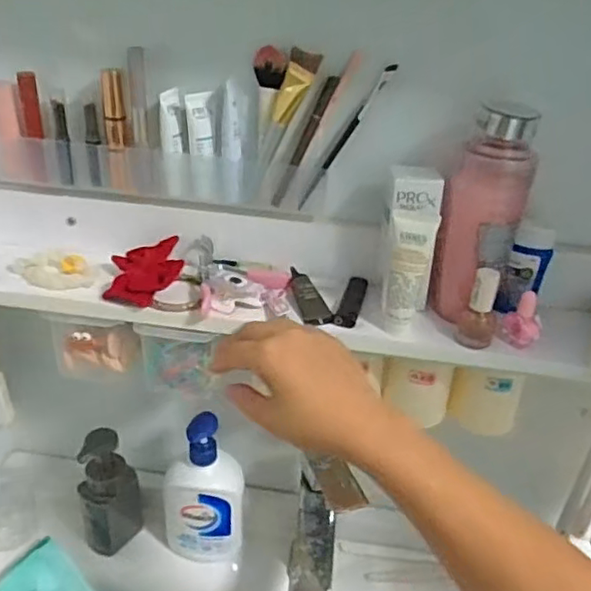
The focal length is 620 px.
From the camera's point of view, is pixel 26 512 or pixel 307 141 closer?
pixel 307 141

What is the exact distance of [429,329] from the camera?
52.9cm

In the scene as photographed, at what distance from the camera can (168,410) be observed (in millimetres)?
728

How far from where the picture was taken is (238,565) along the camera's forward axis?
0.749 meters

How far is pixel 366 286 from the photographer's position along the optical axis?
1.948 ft

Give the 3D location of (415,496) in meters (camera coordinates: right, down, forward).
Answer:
(0.066, 0.110, 0.338)

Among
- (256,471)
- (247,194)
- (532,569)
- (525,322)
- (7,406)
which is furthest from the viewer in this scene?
(256,471)

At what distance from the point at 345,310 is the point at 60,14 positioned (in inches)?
15.44

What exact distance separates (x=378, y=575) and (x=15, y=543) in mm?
425

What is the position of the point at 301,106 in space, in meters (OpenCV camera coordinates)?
(0.005, -0.162, 0.529)

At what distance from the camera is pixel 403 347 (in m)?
0.533

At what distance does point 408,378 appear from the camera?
586 mm

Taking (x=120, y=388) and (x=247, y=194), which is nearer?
(x=247, y=194)

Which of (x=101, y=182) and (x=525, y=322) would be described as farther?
(x=101, y=182)

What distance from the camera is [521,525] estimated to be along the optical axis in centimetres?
31.3

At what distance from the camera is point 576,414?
0.555m

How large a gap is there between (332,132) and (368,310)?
16.8 centimetres

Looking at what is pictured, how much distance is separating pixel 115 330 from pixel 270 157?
0.710 feet

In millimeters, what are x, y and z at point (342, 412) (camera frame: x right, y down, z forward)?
(28, 68, 362)

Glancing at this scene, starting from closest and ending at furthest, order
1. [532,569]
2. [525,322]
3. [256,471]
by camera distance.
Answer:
[532,569] < [525,322] < [256,471]

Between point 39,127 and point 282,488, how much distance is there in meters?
0.489

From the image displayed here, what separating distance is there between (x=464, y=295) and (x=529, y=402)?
12.9 cm

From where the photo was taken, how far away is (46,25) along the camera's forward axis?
0.590m
